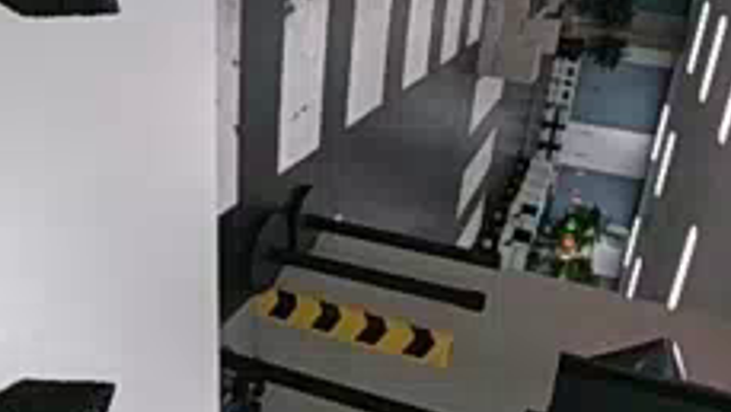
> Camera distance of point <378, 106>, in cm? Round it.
382 centimetres
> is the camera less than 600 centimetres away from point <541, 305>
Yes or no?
Yes
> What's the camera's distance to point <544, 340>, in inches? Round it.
108 inches
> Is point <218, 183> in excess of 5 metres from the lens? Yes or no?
No
